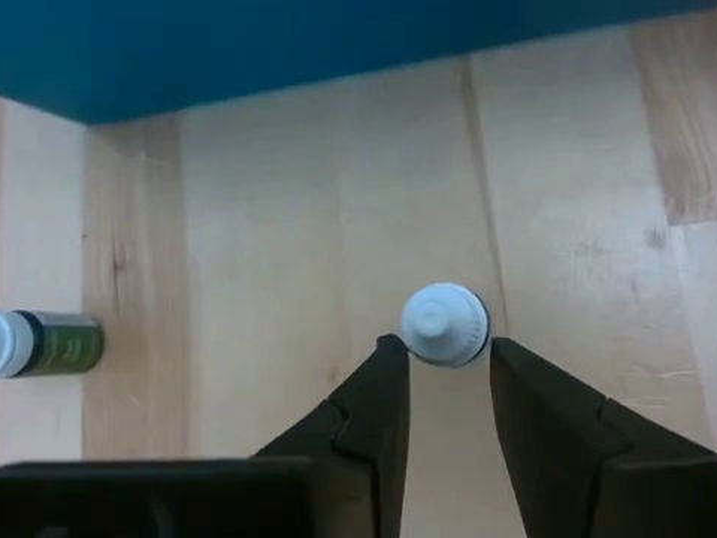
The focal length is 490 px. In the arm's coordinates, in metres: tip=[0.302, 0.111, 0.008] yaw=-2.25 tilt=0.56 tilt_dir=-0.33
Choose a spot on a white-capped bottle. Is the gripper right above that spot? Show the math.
White-capped bottle: pixel (444, 325)
Going straight down, the gripper lands at: (450, 355)
Gap right in the picture ~ 0.000 m
Gap up in the picture ~ 0.006 m
Picture right, in the arm's axes = (cos(yaw), sin(yaw)) = (cos(-2.25), sin(-2.25)) = (-0.628, -0.778)
Picture up, in the arm's axes = (-sin(yaw), cos(yaw)) = (0.778, -0.628)
Move = gap right * picture right + gap up * picture up = 0.000 * (-0.628, -0.778) + 0.006 * (0.778, -0.628) = (0.005, -0.004) m
New position = tip + move = (0.302, 0.111) + (0.005, -0.004) = (0.307, 0.107) m
Length of the move = sqrt(0.005**2 + (-0.004)**2) = 0.006 m
Lined up (within 0.02 m)? 0.006 < 0.02, so yes
